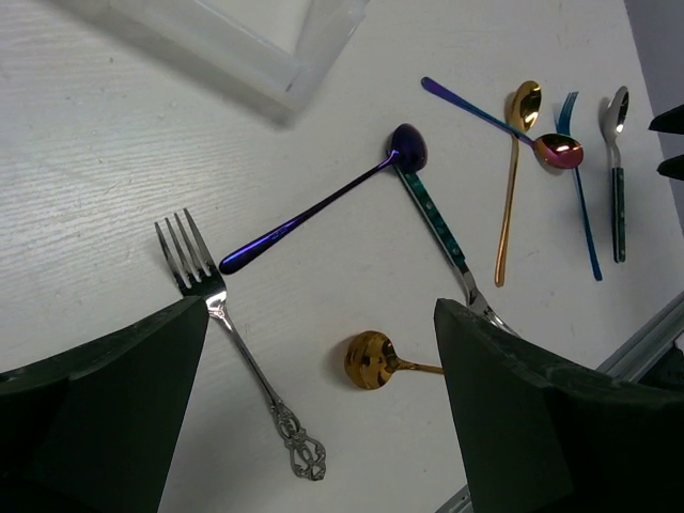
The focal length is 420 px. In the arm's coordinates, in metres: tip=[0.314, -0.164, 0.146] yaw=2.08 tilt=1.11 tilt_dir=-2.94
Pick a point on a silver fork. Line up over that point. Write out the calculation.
Silver fork: pixel (205, 282)
Where the gripper would land: (216, 311)
Offset right in the picture ≈ -0.008 m
Offset up in the picture ≈ 0.018 m
Picture right, in the arm's axes = (cos(yaw), sin(yaw)) = (cos(2.08), sin(2.08)) = (-0.487, 0.873)
Picture up, in the arm's axes = (-sin(yaw), cos(yaw)) = (-0.873, -0.487)
Move = offset right · picture right + offset up · picture up = -0.008 · (-0.487, 0.873) + 0.018 · (-0.873, -0.487) = (-0.012, -0.016) m
New position = tip + move = (0.314, -0.164) + (-0.012, -0.016) = (0.302, -0.180) m
Distance to move = √((-0.012)² + (-0.016)²) = 0.02000 m
Lined up before the move (within 0.02 m)? 0.02000 ≥ 0.02, so no
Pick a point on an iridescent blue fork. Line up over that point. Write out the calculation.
Iridescent blue fork: pixel (563, 120)
Where the gripper would land: (216, 311)
Offset right in the picture ≈ 0.370 m
Offset up in the picture ≈ 0.215 m
Picture right, in the arm's axes = (cos(yaw), sin(yaw)) = (cos(2.08), sin(2.08)) = (-0.487, 0.873)
Picture up, in the arm's axes = (-sin(yaw), cos(yaw)) = (-0.873, -0.487)
Move = offset right · picture right + offset up · picture up = 0.370 · (-0.487, 0.873) + 0.215 · (-0.873, -0.487) = (-0.368, 0.218) m
New position = tip + move = (0.314, -0.164) + (-0.368, 0.218) = (-0.054, 0.054) m
Distance to move = √((-0.368)² + 0.218²) = 0.428 m
Lined up before the move (within 0.02 m)? 0.428 ≥ 0.02, so no
